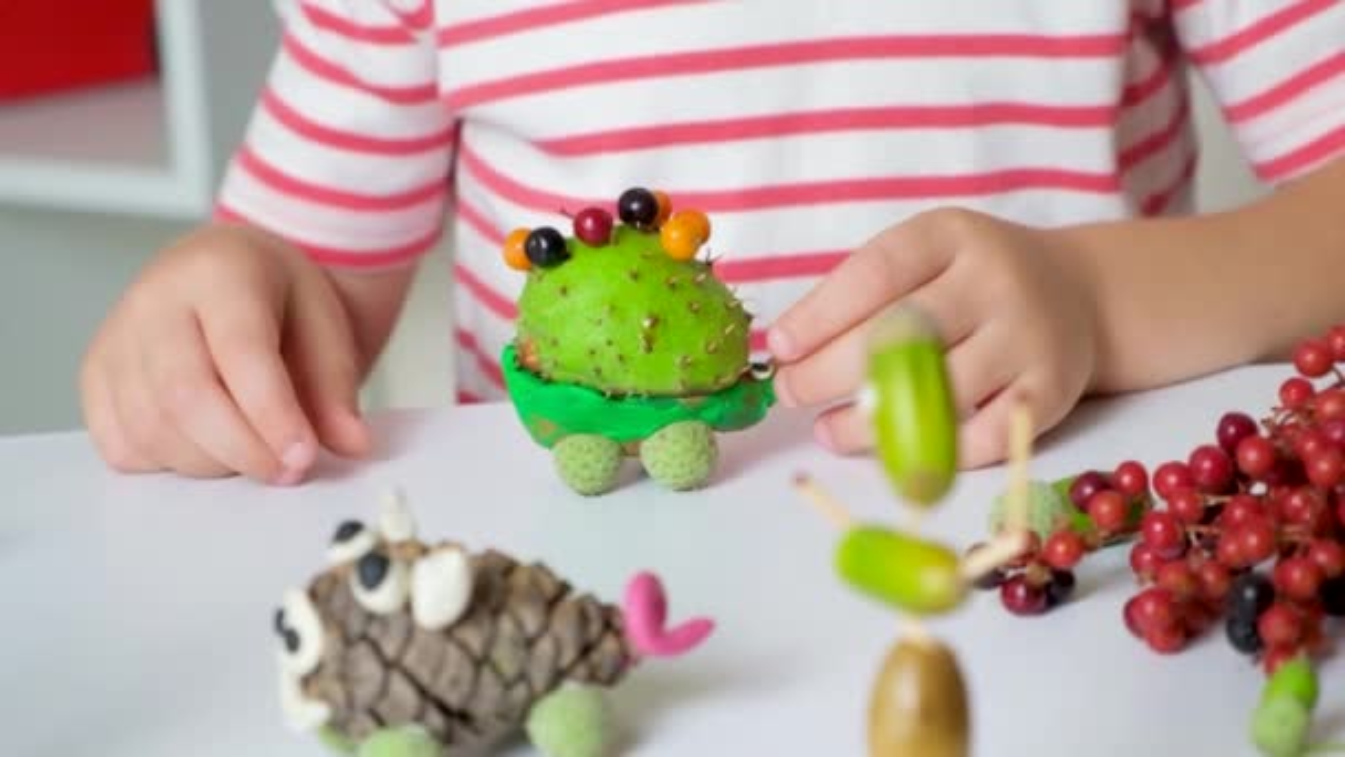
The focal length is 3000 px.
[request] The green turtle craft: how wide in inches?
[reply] 2.6
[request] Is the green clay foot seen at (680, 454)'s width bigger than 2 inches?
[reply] No.
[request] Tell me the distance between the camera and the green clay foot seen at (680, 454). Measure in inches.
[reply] 29.6
